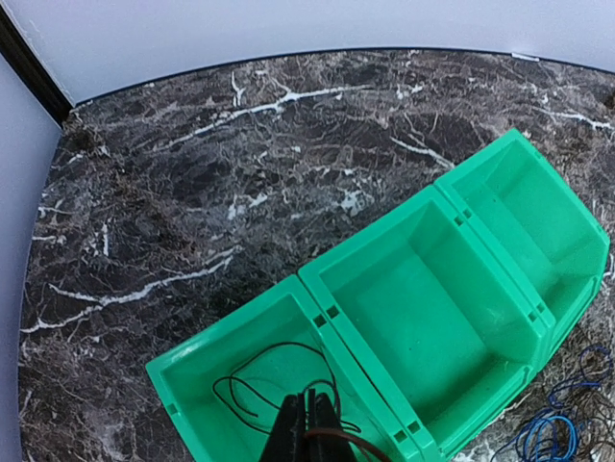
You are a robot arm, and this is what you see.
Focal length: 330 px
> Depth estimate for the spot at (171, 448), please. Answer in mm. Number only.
232
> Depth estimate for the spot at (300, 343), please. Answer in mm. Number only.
264
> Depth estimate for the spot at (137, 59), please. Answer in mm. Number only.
407
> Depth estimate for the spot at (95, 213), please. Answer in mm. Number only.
334
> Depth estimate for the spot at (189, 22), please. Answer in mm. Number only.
373
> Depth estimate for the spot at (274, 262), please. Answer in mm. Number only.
298
